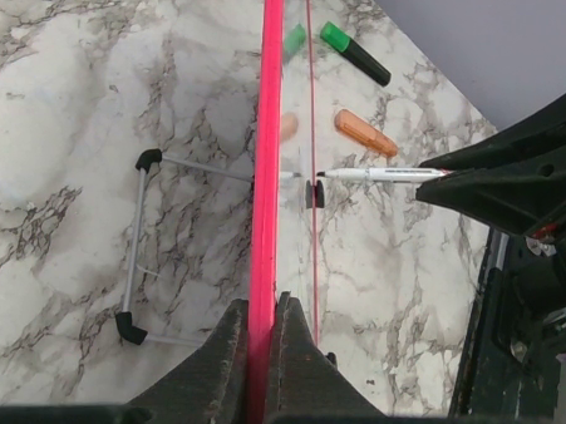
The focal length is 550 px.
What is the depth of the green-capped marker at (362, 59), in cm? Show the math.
Actual size ≈ 10.8 cm
Edge pixels: (322, 27), (390, 81)
Apparent size = √((390 − 322)² + (81 − 27)²) = 87 px
Distance from the camera = focal length × actual size / apparent size = 550 × 10.8 / 87 = 68.3 cm
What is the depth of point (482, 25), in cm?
76.2
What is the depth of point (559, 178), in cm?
31.7
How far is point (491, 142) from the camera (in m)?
0.349
